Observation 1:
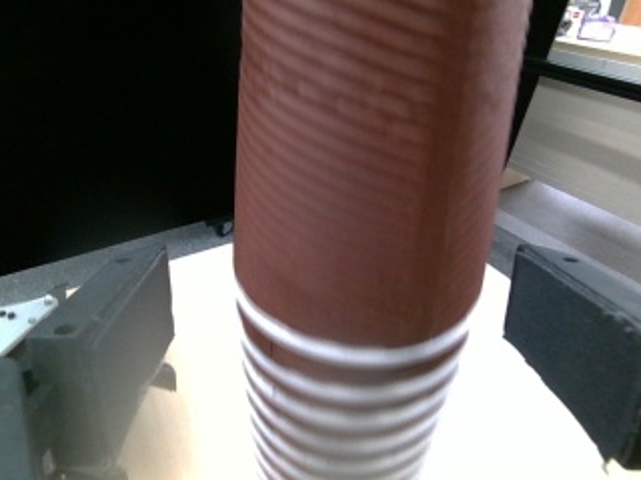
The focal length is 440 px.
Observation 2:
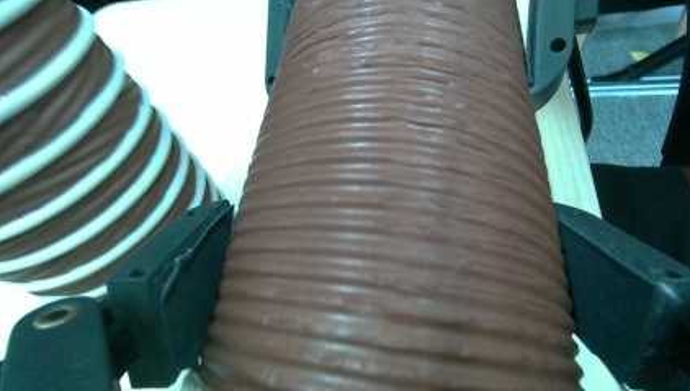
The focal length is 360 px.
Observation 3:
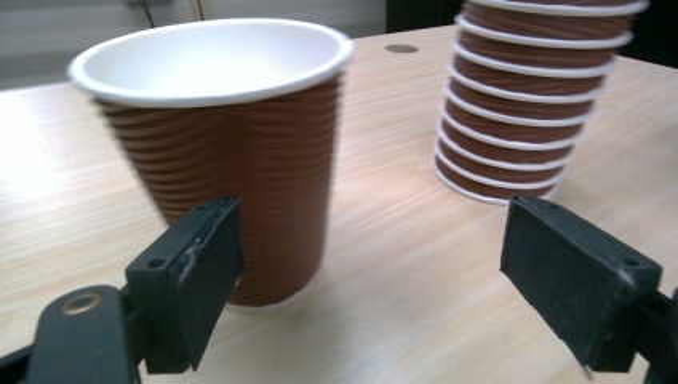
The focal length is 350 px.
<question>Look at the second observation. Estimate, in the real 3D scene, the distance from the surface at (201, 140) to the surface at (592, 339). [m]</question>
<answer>0.3</answer>
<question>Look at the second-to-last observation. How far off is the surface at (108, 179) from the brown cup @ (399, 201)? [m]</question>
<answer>0.1</answer>
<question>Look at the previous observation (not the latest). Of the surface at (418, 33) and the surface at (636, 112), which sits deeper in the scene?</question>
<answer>surface at (636, 112)</answer>
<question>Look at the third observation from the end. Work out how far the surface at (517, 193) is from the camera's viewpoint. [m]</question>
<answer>2.2</answer>
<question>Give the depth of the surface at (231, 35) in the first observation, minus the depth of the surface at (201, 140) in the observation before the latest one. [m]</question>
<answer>0.9</answer>
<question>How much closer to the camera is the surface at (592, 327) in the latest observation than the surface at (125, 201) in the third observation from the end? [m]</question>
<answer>1.3</answer>
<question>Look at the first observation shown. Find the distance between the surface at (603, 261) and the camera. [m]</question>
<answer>1.7</answer>
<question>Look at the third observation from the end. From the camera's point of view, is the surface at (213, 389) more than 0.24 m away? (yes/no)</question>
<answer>Yes.</answer>
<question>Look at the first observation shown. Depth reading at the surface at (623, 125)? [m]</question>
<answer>1.4</answer>
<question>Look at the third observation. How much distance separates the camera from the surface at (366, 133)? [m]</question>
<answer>0.3</answer>
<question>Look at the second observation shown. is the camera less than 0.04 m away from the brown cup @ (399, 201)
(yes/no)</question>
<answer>No.</answer>
